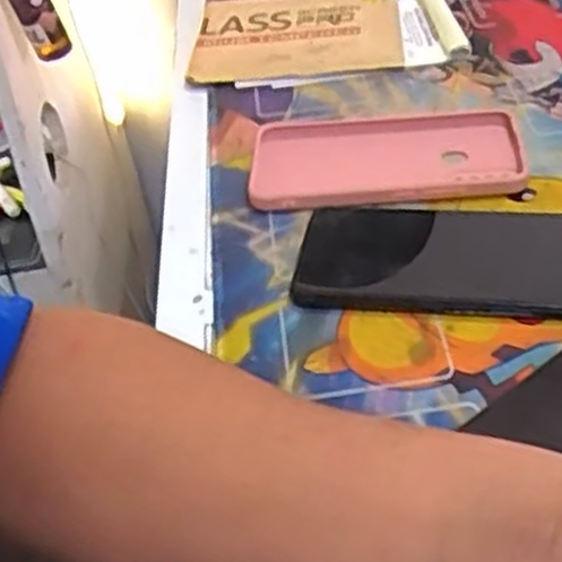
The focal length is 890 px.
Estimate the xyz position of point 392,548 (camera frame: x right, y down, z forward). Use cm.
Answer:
(3.4, 8.1, 26.7)

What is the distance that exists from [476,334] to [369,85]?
24.1 centimetres

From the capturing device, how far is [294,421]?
0.980ft

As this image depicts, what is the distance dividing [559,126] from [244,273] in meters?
0.225

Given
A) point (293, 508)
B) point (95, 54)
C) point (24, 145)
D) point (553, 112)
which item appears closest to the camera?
point (293, 508)

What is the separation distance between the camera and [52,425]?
0.323m

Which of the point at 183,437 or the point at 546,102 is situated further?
the point at 546,102

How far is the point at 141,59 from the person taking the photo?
128.8 cm

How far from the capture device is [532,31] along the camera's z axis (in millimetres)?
634

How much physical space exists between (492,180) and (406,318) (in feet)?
0.389

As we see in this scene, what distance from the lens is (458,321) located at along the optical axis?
16.91 inches

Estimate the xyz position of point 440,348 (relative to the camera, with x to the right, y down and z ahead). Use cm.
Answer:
(7.5, 3.2, 41.7)

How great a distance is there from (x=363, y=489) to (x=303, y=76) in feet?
1.321

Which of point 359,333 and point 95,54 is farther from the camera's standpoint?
point 95,54

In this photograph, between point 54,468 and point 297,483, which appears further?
point 54,468

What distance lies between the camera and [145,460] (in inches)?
11.94

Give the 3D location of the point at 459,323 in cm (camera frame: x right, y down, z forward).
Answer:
(8.7, 2.1, 42.9)

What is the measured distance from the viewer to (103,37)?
50.52 inches

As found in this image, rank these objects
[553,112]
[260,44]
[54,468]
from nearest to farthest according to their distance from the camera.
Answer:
[54,468], [553,112], [260,44]

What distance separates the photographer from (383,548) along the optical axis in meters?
0.269

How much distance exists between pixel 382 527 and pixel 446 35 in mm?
449

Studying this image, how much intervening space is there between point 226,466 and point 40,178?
0.683 meters

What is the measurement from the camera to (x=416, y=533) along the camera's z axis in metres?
0.263
